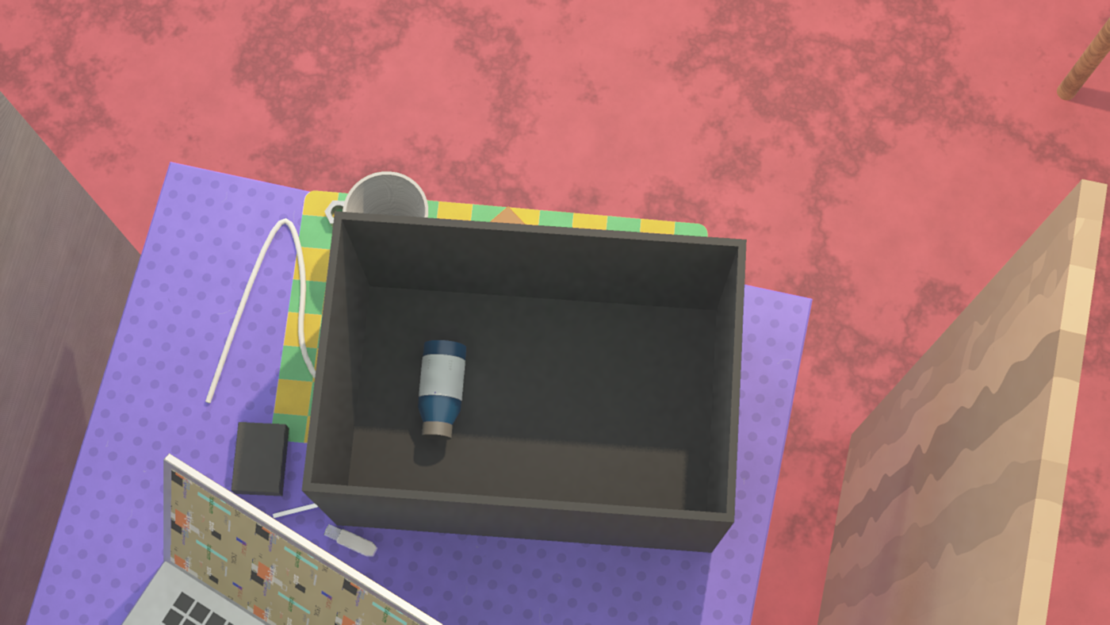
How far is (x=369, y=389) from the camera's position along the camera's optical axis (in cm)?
162.3

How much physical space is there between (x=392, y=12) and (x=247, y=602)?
1.163 meters

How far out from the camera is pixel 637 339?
1.636 metres

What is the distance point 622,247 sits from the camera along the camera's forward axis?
1.462 metres

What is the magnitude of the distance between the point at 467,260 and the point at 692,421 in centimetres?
28.9

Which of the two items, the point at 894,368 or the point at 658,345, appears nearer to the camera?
the point at 658,345

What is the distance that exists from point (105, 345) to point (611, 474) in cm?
84.2

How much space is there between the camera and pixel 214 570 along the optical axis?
1.521 m

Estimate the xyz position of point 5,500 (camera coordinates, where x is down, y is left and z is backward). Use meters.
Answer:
(0.224, 0.658, -1.876)

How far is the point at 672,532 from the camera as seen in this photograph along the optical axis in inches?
57.39

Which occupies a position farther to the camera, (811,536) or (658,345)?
(811,536)

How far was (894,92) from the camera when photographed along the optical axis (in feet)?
7.812

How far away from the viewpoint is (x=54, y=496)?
203.7cm

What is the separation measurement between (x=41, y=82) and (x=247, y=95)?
31.7cm

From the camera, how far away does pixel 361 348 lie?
1.621 meters

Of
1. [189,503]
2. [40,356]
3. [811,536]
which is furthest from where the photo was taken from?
[811,536]

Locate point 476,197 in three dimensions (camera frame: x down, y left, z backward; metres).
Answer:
(-0.172, 0.117, -2.340)
